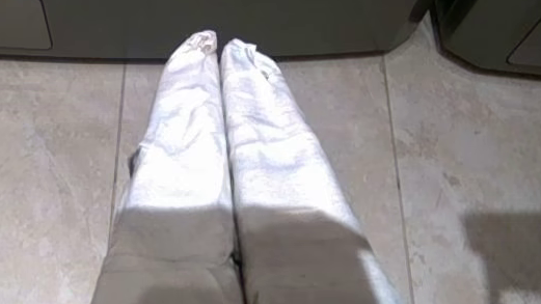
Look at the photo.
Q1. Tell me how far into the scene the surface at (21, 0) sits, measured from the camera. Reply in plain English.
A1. The surface at (21, 0) has a depth from the camera of 72.4 centimeters.

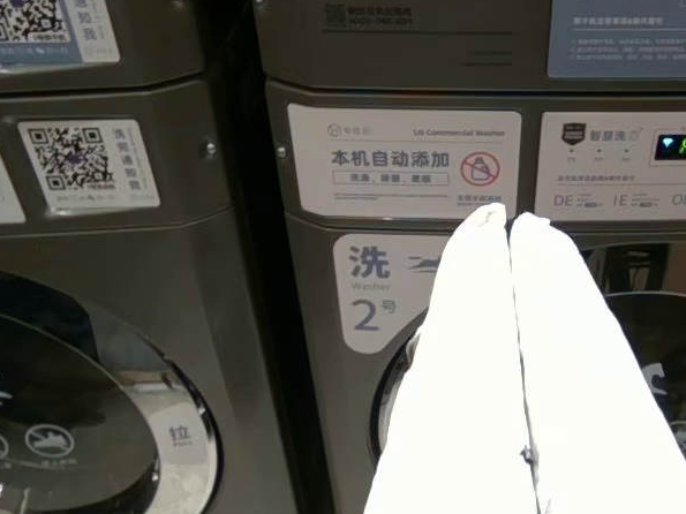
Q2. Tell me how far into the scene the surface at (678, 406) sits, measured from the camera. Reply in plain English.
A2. The surface at (678, 406) has a depth from the camera of 81.7 centimeters.

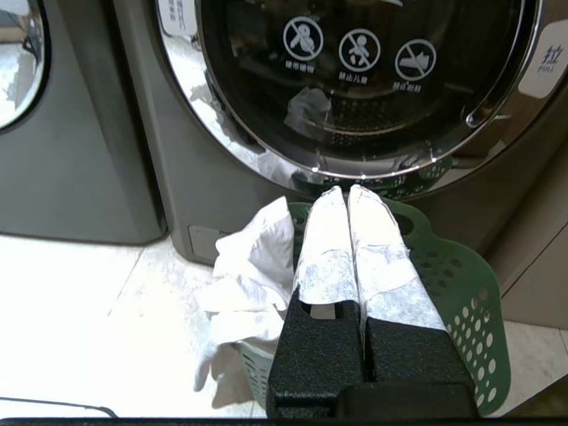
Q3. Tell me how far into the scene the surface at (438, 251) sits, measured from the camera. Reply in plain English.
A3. The surface at (438, 251) has a depth from the camera of 64.1 centimeters.

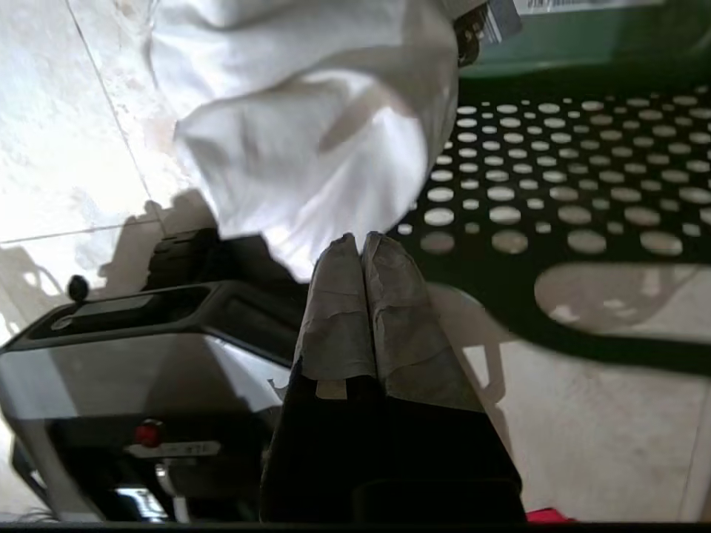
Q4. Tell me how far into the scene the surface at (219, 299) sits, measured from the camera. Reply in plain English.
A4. The surface at (219, 299) has a depth from the camera of 45.6 centimeters.

